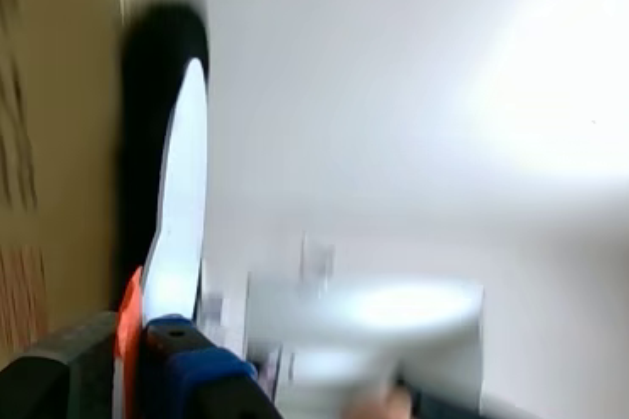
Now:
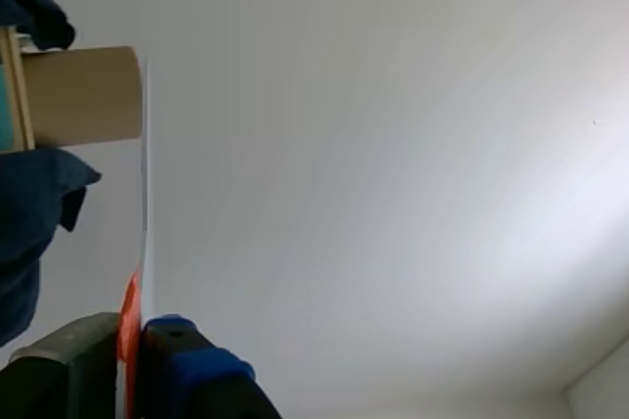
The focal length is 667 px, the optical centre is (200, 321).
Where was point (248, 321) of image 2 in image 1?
[360, 106]
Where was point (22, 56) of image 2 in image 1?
out of view
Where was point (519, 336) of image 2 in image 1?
out of view
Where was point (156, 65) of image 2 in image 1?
out of view
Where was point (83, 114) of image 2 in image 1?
out of view
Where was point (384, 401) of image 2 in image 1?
[469, 231]
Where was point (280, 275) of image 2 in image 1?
[411, 56]
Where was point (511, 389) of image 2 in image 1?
[606, 247]
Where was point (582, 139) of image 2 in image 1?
out of view
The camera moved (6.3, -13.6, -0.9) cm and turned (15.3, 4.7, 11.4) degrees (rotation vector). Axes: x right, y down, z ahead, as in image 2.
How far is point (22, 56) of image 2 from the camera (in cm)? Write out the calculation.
In image 1: out of view, so can't triangulate
Depth by eye ≈ 54.3 cm
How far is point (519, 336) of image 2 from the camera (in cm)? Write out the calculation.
In image 1: out of view, so can't triangulate
Depth by eye ≈ 204.5 cm
